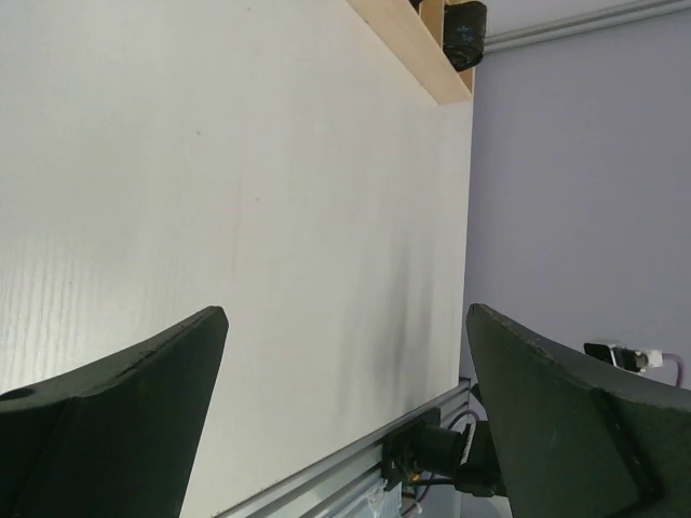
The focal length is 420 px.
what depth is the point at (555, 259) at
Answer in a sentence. I'd estimate 82.4 centimeters.
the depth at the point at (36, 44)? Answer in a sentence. It's about 18.9 centimeters away.
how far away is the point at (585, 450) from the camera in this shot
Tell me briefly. Roughly 7.4 centimeters.
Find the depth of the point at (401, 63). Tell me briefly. About 52.5 centimeters from the camera.
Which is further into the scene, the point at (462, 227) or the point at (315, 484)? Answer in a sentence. The farther one is the point at (462, 227).
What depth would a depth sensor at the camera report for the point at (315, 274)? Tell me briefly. Estimated at 38.7 centimeters.
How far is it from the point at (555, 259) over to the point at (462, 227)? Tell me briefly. Just about 21.6 centimeters.
